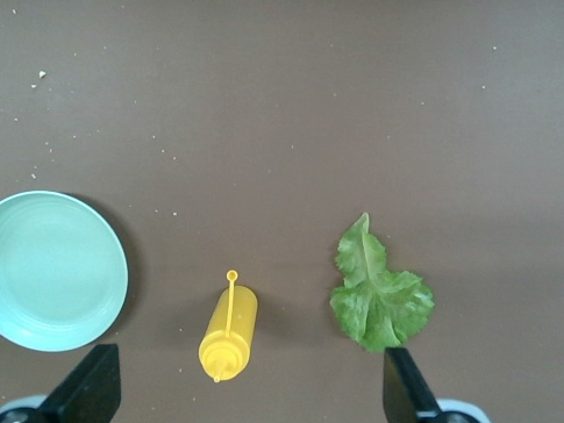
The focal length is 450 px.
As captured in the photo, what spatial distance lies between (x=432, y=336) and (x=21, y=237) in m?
0.52

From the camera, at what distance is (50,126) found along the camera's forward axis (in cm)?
53.8

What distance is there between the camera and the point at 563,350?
564mm

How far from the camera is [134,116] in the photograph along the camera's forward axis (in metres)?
0.53

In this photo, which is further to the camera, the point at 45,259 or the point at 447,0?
the point at 45,259

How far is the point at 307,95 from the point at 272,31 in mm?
84

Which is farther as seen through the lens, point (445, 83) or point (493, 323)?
point (493, 323)

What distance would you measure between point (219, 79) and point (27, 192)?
262mm

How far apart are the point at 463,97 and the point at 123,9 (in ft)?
1.34

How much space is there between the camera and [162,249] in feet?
1.83

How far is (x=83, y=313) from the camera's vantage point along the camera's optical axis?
566mm

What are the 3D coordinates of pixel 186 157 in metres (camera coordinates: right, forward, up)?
(-0.114, 0.539, 0.065)

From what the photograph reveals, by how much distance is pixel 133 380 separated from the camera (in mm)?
587

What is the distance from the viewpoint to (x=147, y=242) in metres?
0.56

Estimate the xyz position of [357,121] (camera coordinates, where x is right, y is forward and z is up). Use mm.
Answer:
(89, 527, 107)

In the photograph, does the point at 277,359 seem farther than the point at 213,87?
Yes

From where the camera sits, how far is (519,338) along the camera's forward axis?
0.56 meters

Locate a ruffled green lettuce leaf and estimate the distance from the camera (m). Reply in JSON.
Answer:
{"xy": [379, 292], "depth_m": 0.546}
